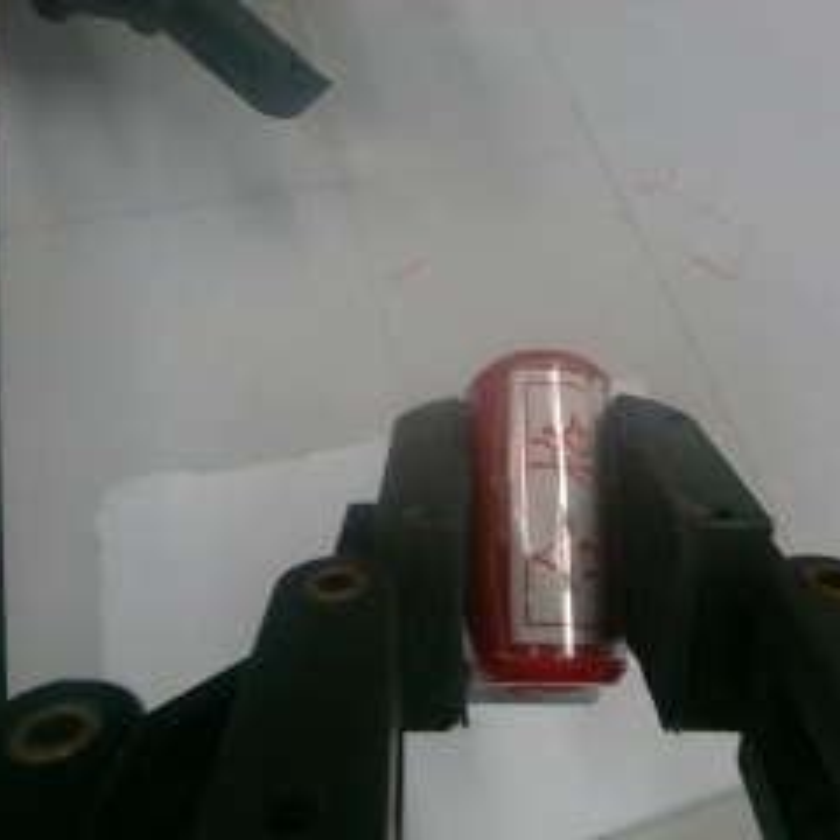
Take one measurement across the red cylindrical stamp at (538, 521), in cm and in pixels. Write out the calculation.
Real size ≈ 4.1 cm
Edges: (528, 351), (548, 687)
Size in the image = sqrt((548 - 528)^2 + (687 - 351)^2) = 337 px
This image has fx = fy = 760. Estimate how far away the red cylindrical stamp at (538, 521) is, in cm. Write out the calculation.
Depth = focal length * real size / size in the image = 760 * 4.1 / 337 = 9.2 cm
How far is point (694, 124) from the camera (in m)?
0.286
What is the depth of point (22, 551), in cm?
18.6
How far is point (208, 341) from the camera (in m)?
0.220
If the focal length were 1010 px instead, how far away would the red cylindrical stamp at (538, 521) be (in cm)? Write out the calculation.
Depth = focal length * real size / size in the image = 1010 * 4.1 / 337 = 12.3 cm
